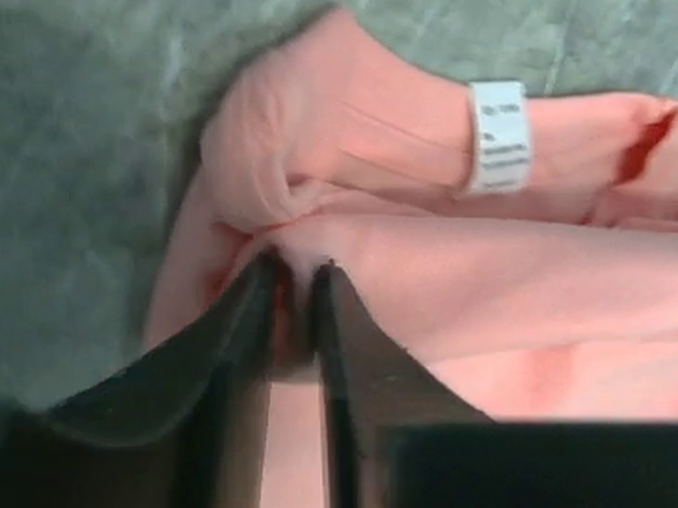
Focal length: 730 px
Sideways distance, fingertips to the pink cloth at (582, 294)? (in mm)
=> right by 77 mm
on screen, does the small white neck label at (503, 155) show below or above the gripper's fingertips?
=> above
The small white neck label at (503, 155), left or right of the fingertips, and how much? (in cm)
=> right by 5.6 cm
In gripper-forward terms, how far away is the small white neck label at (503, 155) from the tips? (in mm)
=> 59 mm
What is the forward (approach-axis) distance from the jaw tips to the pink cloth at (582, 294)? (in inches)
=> 1.1 in
